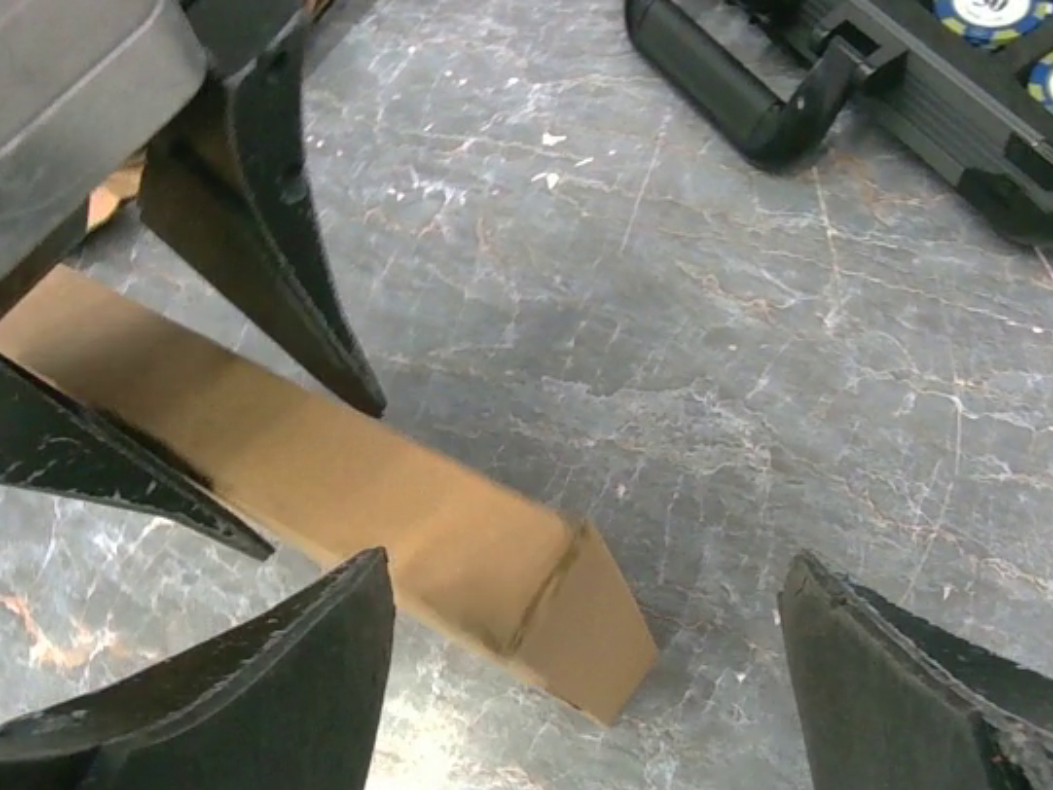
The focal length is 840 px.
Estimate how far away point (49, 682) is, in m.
0.32
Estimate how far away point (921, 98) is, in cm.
31.9
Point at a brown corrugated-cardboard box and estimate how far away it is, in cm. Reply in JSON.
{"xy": [510, 582], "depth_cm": 16.9}
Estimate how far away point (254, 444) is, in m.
0.19
